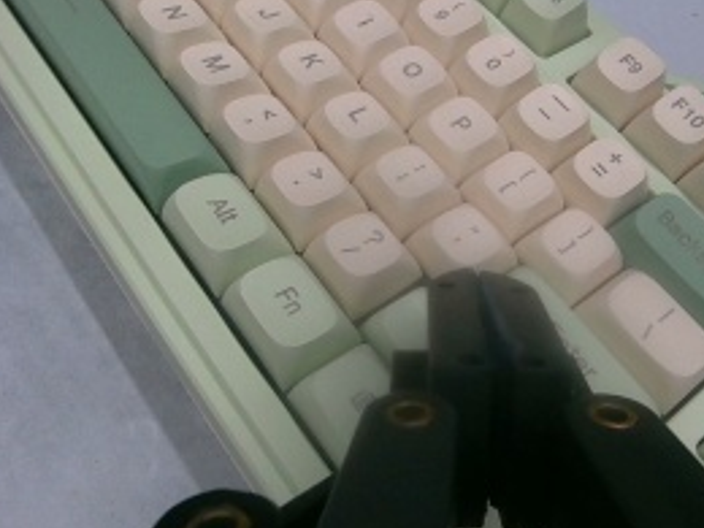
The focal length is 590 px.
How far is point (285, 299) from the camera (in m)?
0.11
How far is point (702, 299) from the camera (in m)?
0.12
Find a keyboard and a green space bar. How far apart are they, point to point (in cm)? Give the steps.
Keyboard: pixel (318, 142), depth ≈ 13.0 cm
Green space bar: pixel (152, 136), depth ≈ 12.0 cm
Difference in the image plane ≈ 3.2 cm
Depth difference = 13.0 − 12.0 = 1.0 cm
Total distance = √(difference in the image plane² + depth difference²) = √(3.2² + 1.0²) = 3.4 cm
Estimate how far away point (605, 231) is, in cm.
12.9
